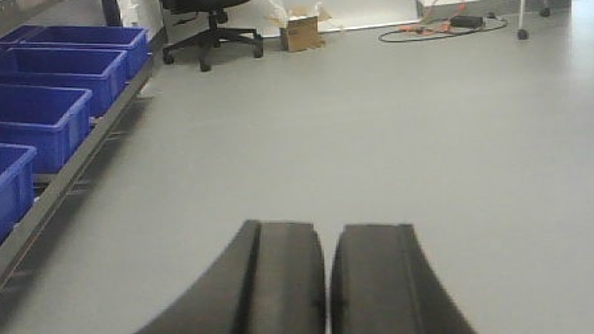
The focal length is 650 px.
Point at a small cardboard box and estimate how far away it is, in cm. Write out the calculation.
Position in the image: (299, 36)
Endpoints: (280, 37), (318, 30)
Apparent span = sqrt((318 - 280)^2 + (37 - 30)^2) = 39 px
Real span ≈ 22.4 cm
Distance = focal length * real span / apparent span = 650 * 22.4 / 39 = 373.3 cm
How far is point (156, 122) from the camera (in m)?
2.961
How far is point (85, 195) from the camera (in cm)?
235.7
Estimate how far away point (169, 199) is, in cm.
224.3
